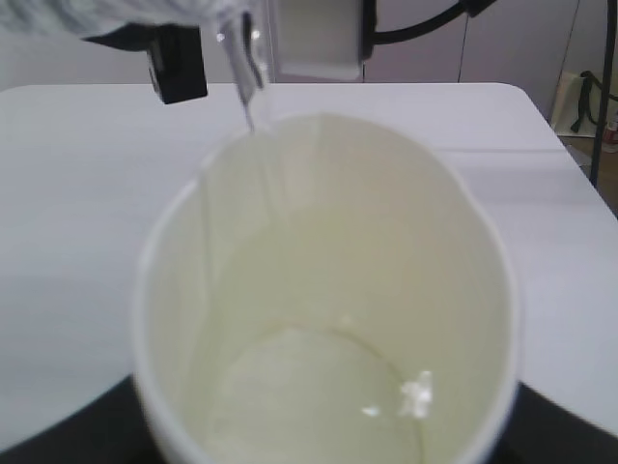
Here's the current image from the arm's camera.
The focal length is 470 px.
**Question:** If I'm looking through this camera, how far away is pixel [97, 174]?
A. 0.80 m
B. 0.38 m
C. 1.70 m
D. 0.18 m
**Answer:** B. 0.38 m

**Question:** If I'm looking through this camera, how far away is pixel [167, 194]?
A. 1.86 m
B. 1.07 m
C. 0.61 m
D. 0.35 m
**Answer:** D. 0.35 m

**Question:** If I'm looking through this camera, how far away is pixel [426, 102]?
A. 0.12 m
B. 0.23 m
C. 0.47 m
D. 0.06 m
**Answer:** C. 0.47 m

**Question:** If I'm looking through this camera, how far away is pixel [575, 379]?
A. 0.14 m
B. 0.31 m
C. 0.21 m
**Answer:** C. 0.21 m

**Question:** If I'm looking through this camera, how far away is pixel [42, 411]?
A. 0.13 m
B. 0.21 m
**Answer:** B. 0.21 m

